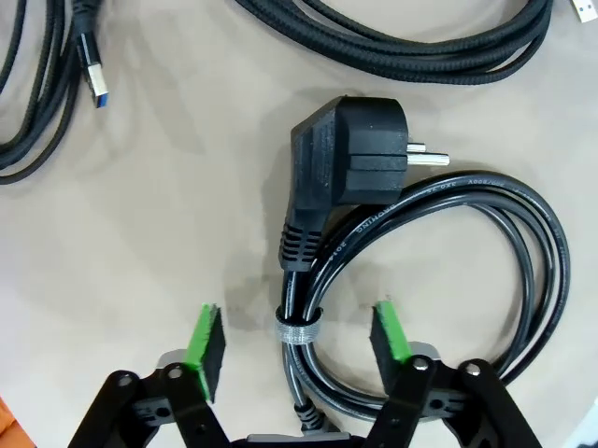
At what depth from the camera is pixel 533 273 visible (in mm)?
150

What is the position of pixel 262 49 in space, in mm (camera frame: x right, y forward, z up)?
(-14, 116, 68)

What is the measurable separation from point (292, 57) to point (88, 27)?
79mm

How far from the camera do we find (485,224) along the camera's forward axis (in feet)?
0.461

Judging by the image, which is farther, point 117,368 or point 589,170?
point 117,368

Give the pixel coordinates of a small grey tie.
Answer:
(297, 329)

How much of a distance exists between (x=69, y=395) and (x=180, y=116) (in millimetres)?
223

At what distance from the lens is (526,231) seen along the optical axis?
14.2 centimetres

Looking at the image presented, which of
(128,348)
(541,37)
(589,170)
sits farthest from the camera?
(128,348)

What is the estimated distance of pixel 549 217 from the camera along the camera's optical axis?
0.420 ft

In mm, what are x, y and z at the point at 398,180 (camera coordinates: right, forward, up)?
(32, 103, 16)

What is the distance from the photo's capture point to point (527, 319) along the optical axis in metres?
0.151

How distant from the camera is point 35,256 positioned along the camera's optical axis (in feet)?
0.490

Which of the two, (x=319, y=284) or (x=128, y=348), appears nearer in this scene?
(x=319, y=284)

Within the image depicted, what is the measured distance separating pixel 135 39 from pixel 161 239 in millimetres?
88

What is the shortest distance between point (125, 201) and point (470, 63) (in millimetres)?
152

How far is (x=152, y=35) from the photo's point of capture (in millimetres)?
112

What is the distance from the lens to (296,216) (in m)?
0.117
